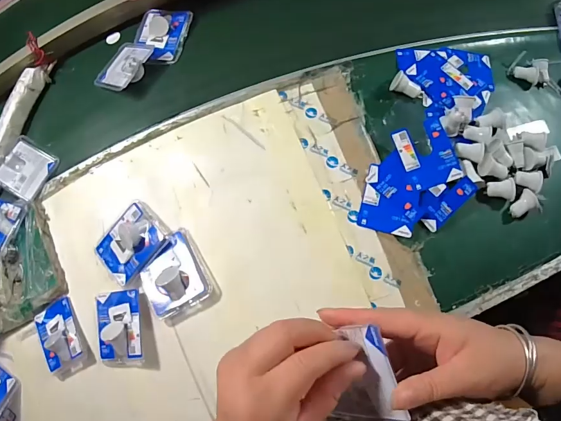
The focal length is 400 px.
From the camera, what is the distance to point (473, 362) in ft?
0.685

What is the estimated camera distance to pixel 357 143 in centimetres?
53.4

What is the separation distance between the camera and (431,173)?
0.500m

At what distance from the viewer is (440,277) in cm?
49.3

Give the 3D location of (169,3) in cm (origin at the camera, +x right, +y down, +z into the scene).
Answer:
(-19.4, -35.2, 58.2)

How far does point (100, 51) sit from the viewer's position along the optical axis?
596 millimetres

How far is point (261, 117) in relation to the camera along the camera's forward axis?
0.544 meters

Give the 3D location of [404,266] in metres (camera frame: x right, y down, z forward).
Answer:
(0.162, 0.071, 0.496)

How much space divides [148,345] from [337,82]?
450 millimetres

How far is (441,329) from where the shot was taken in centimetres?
23.2

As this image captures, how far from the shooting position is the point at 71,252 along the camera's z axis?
1.695 ft

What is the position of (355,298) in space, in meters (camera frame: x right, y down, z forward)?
(0.095, 0.111, 0.488)

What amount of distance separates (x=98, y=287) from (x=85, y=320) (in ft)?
0.164

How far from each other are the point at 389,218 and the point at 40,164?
0.538 meters

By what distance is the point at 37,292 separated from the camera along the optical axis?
0.489 m

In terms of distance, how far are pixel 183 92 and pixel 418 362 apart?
0.492 metres
